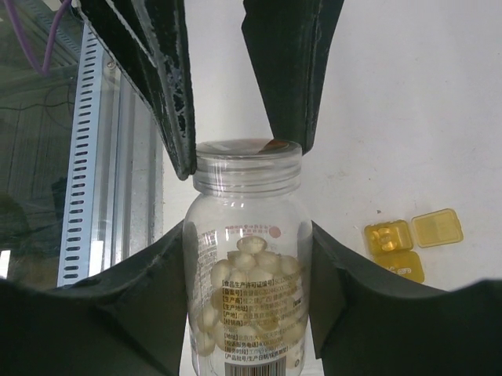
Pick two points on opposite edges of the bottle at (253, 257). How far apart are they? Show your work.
Actual span ≈ 4.7 cm
Endpoints: (184, 257), (311, 257)
Apparent span = 311 − 184 = 127 px
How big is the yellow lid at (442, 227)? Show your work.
Actual span ≈ 3.8 cm
Endpoints: (416, 234), (460, 223)
Apparent span = √((460 − 416)² + (234 − 223)²) = 45 px
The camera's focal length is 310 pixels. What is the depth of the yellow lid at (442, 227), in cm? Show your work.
Distance from the camera = focal length × actual span / apparent span = 310 × 3.8 / 45 = 26.2 cm
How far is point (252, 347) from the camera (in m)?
0.106
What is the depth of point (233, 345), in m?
0.106
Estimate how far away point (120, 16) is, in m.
0.090
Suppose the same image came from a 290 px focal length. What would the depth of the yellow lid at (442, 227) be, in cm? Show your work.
Distance from the camera = focal length × actual span / apparent span = 290 × 3.8 / 45 = 24.5 cm
